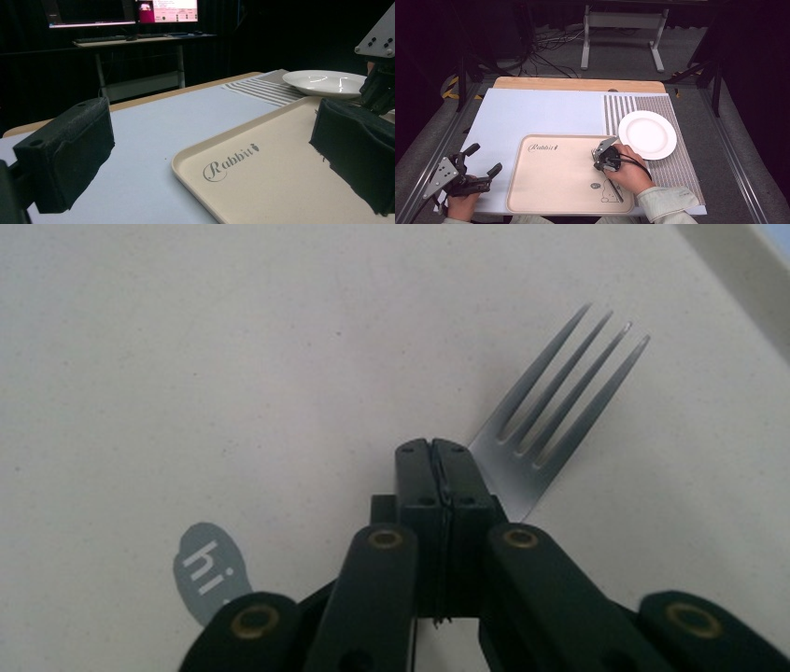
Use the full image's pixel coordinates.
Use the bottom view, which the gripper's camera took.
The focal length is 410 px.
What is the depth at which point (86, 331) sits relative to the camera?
132mm

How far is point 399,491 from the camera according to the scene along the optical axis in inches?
3.20

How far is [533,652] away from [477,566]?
0.080 ft

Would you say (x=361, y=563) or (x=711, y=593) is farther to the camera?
(x=711, y=593)

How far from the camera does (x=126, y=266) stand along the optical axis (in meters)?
0.138

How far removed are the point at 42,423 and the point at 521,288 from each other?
15.7 cm

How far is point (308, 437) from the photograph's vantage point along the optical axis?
12.1cm

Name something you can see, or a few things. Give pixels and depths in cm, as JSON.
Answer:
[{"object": "steel fork", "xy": [508, 463], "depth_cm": 11.7}]

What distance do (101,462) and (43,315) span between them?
5.8 centimetres

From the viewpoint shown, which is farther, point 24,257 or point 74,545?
point 24,257

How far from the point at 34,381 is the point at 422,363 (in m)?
0.123

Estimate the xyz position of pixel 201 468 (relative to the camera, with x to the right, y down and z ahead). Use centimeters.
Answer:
(-5.7, 0.6, 11.9)

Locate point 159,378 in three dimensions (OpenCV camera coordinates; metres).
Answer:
(-0.074, -0.022, 0.127)

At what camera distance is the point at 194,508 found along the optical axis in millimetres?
117

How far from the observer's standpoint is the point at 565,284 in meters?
0.133

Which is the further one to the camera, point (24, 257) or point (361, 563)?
point (24, 257)

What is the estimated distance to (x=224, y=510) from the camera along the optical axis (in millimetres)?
116

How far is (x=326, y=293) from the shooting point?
134 millimetres
